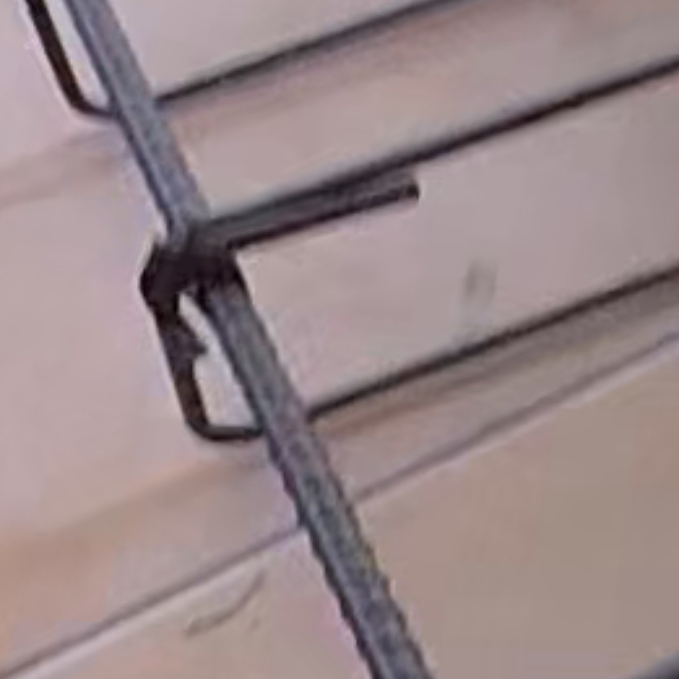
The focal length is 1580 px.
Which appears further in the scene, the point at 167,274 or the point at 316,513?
the point at 167,274

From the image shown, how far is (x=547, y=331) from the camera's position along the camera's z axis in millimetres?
466

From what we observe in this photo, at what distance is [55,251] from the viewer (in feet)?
1.77

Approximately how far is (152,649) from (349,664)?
5.6cm

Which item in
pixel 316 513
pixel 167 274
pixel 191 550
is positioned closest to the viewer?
pixel 316 513

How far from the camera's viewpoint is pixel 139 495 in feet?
1.52

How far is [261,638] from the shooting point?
425 mm

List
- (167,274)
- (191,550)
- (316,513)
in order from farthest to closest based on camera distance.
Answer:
(191,550) > (167,274) > (316,513)

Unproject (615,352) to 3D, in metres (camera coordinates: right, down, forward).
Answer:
(0.081, 0.004, 0.462)

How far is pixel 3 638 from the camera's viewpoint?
44.6cm

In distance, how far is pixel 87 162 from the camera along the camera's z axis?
54.9 cm

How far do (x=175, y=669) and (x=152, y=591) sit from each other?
1.02 inches

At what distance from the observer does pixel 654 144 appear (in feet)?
1.84

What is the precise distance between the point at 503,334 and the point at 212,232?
11.7 cm

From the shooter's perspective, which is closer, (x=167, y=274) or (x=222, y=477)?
(x=167, y=274)

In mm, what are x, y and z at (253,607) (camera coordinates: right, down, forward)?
(-23, 72, 431)

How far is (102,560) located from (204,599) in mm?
35

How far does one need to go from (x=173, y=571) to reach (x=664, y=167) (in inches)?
9.26

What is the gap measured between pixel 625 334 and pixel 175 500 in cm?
13.9

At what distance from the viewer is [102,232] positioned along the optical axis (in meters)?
0.54

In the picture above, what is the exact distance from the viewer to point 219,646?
1.405 ft

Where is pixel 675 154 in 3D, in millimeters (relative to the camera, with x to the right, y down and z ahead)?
(121, -67, 564)

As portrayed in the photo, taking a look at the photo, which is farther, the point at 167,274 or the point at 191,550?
the point at 191,550
